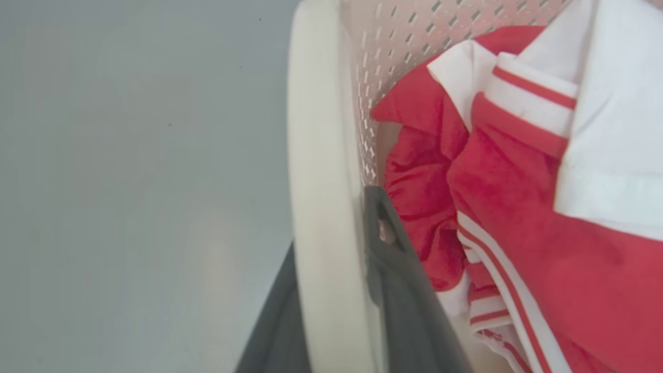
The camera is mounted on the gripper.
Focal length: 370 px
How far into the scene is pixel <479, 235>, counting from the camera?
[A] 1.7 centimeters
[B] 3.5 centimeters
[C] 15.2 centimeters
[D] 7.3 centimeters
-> [C] 15.2 centimeters
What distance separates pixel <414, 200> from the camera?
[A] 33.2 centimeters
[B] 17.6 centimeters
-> [B] 17.6 centimeters
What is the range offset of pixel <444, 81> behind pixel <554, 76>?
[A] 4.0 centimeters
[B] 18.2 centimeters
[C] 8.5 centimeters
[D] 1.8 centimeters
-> [A] 4.0 centimeters
